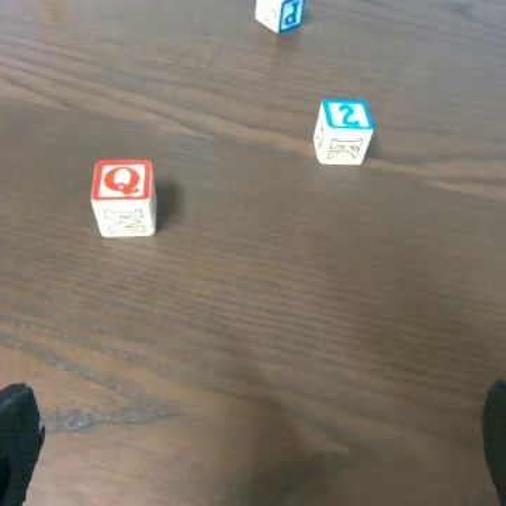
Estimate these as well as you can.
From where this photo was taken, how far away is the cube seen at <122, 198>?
23.3 cm

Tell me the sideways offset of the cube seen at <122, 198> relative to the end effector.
left: 6.8 cm

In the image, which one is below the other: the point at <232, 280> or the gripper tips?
the gripper tips

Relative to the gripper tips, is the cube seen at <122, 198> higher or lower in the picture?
higher

